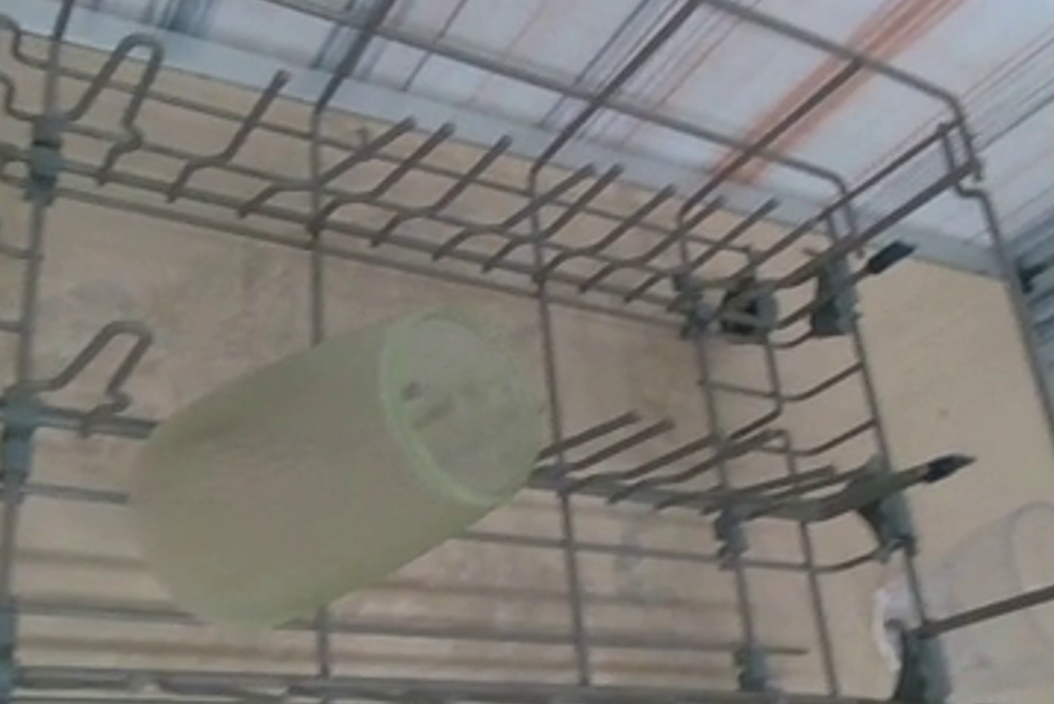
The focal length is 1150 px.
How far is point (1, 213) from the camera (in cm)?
44.2
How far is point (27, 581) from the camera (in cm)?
39.2
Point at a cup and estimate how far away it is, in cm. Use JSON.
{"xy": [342, 460], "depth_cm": 30.7}
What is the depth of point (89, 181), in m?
0.472
